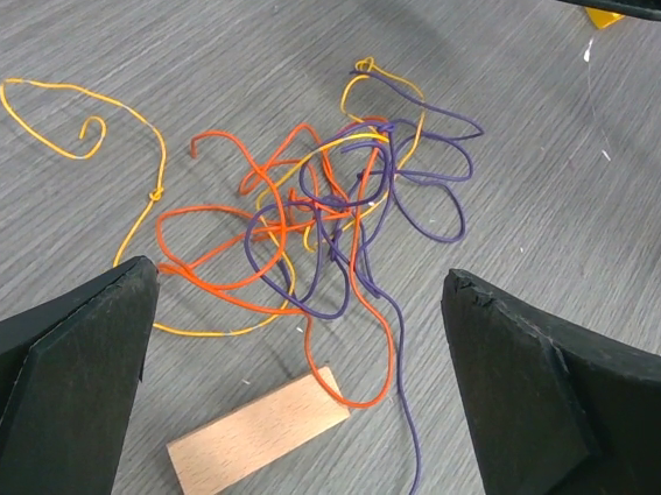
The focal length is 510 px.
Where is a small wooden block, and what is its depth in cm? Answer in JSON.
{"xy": [227, 448], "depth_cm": 20.2}
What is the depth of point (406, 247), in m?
0.274
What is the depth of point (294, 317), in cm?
24.3
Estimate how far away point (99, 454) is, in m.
0.108
